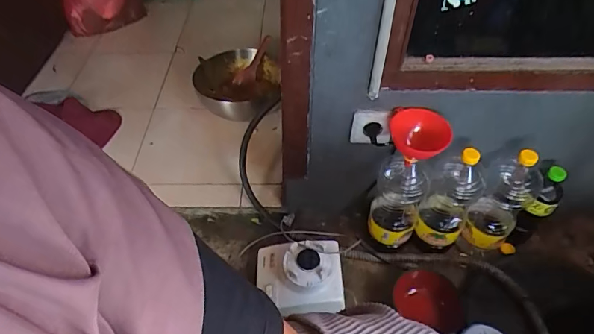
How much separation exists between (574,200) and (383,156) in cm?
54.7

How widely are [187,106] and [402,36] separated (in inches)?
25.69

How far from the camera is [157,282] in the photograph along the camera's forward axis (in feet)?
0.735

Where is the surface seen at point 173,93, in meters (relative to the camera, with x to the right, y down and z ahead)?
(-0.342, -0.203, 1.155)

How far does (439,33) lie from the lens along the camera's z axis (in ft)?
2.216

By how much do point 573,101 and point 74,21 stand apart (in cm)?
138.2

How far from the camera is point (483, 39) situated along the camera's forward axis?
69.8 centimetres

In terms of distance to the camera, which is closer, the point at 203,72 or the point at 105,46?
the point at 203,72

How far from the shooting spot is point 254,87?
1.138 meters

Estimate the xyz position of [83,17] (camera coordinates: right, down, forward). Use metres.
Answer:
(-0.692, -0.486, 1.357)

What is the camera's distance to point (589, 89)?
2.365 ft

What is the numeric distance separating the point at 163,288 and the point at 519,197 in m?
0.740

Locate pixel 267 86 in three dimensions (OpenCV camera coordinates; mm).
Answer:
(-82, -223, 1161)

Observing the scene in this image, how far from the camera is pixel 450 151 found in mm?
821

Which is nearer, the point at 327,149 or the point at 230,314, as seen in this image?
the point at 230,314

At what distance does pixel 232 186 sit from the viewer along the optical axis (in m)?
0.995

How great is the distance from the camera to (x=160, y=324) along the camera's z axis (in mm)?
231

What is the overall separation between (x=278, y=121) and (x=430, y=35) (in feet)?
1.651

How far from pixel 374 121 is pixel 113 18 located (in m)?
1.059

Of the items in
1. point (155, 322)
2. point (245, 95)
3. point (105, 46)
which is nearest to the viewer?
point (155, 322)

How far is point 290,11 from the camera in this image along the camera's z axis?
23.93 inches

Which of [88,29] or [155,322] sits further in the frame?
[88,29]

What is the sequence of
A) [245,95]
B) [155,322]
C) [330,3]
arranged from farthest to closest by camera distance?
[245,95] → [330,3] → [155,322]
